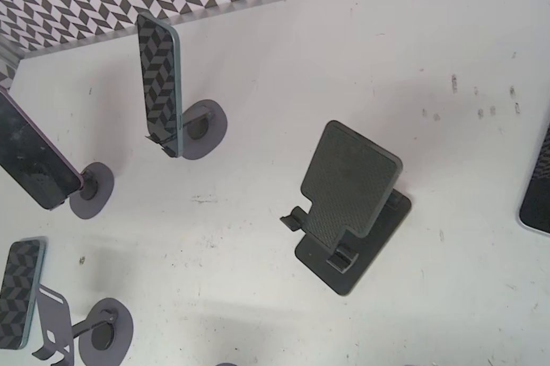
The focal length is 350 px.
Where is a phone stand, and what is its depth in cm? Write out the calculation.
Position in the image: (103, 330)
Opposite edges: (41, 327), (129, 345)
Apparent size = √((129 - 41)² + (345 - 327)²) = 90 px
True size ≈ 10.4 cm
Distance from the camera = focal length · true size / apparent size = 350 · 10.4 / 90 = 40.4 cm
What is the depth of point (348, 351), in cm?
34.0
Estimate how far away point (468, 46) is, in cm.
38.4
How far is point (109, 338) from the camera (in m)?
0.444
